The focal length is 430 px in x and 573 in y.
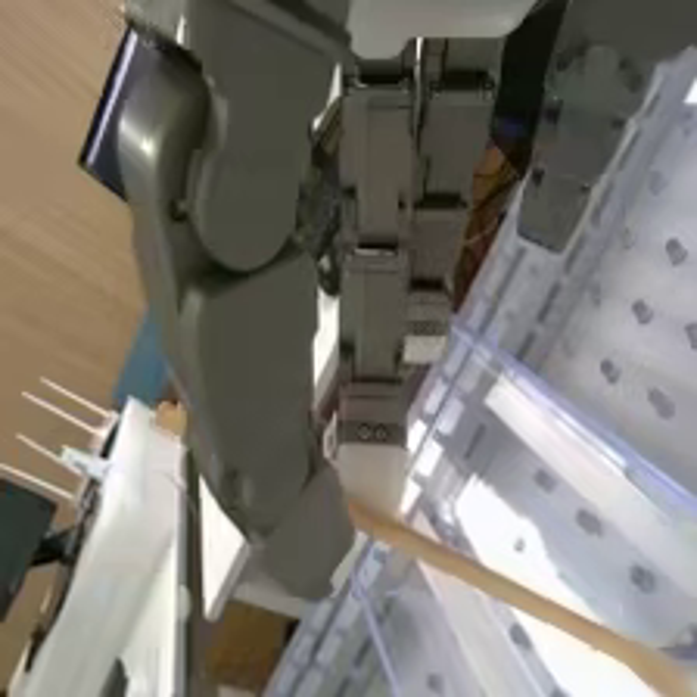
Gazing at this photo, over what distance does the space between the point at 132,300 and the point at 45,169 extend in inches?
24.11

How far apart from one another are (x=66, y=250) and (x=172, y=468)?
1698 mm

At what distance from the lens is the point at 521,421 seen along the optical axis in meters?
0.204

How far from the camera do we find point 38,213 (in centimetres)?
211.9

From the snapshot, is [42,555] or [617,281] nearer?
[617,281]

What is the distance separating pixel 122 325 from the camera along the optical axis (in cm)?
237.9

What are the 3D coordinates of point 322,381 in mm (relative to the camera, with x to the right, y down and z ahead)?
(-41, 35, 571)

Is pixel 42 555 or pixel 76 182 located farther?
pixel 76 182

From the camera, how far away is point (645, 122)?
22.1cm

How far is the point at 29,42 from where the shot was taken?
1.937 metres

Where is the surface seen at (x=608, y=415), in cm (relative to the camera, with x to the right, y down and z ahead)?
(11.4, 2.3, 18.9)

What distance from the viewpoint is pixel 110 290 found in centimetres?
231.5

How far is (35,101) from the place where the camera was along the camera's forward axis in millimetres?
1998

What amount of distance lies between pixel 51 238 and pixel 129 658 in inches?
76.70

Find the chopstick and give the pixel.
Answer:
(524, 589)

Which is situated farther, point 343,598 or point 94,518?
point 94,518

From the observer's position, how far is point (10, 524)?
2.421 ft

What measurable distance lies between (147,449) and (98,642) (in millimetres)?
312
